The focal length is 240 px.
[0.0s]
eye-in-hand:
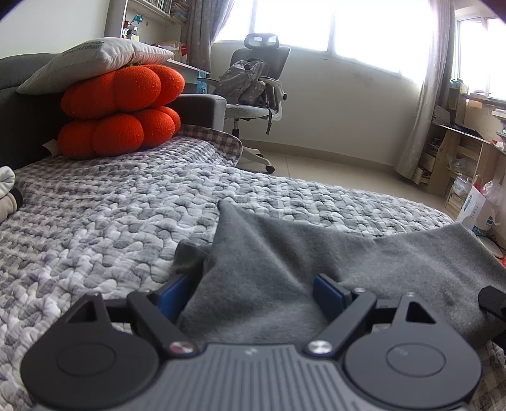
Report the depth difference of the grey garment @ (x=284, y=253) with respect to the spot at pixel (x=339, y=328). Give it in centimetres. 9.4 cm
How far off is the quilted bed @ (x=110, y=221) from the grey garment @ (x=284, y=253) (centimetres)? 18.2 cm
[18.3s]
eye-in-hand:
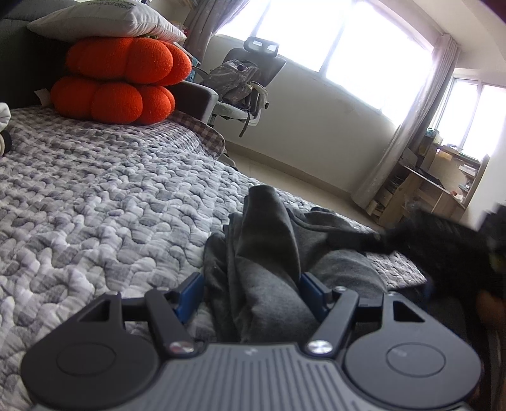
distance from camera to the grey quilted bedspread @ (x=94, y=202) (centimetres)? 18.4 cm
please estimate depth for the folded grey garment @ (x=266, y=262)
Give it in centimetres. 14.2 cm
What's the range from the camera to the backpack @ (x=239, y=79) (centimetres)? 138.5 cm
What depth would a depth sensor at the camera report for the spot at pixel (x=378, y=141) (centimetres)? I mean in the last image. 221.3 cm
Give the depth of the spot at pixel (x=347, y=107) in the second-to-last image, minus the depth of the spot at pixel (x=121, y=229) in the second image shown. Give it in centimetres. 178.6 cm
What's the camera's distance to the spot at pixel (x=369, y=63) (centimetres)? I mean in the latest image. 183.6 cm
